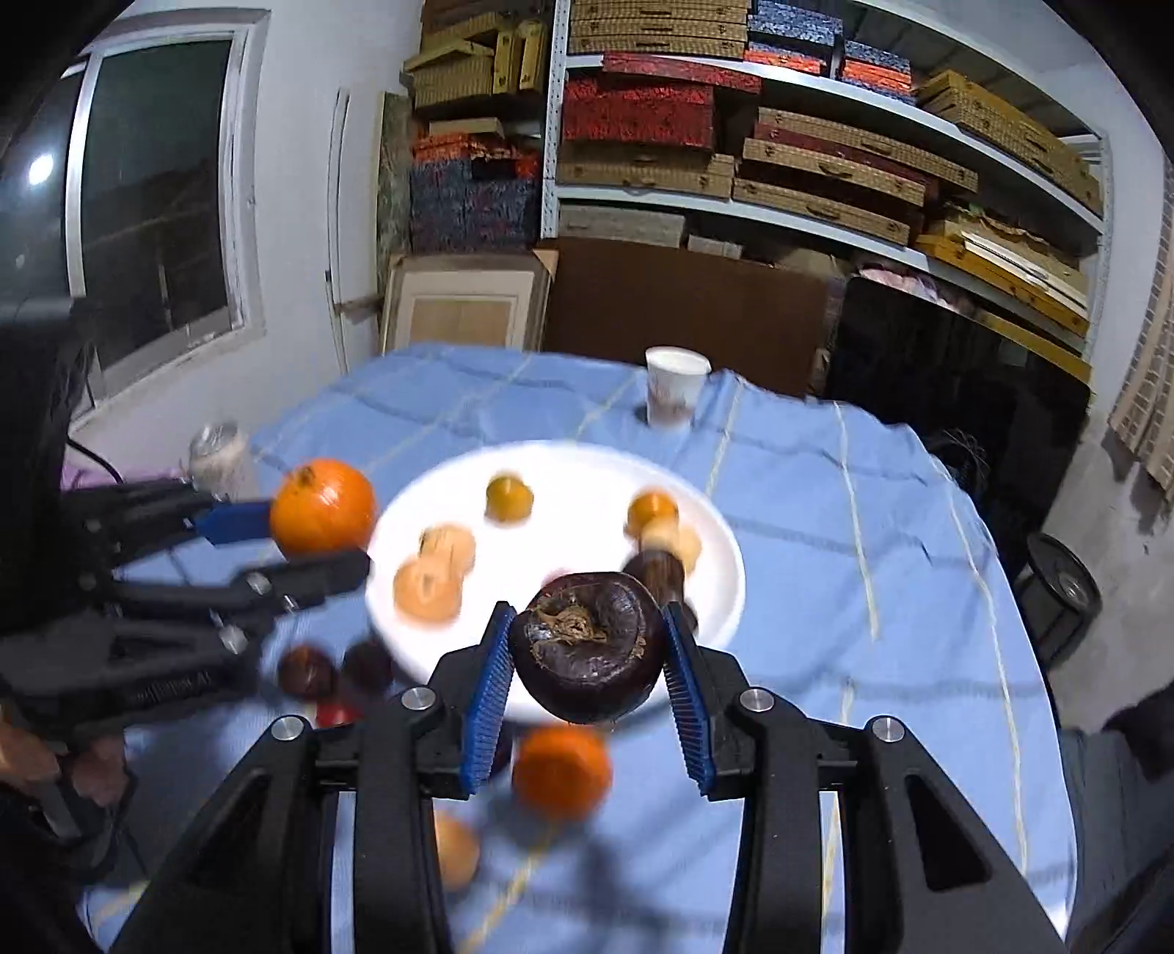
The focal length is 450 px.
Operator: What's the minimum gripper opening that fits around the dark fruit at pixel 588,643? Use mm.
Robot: 40
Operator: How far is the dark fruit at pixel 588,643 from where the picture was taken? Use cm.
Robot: 10.8
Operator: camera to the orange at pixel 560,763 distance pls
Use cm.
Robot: 17.8
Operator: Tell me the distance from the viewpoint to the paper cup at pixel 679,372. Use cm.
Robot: 46.7
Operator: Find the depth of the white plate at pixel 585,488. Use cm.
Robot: 39.1
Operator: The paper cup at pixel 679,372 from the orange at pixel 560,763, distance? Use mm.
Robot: 401
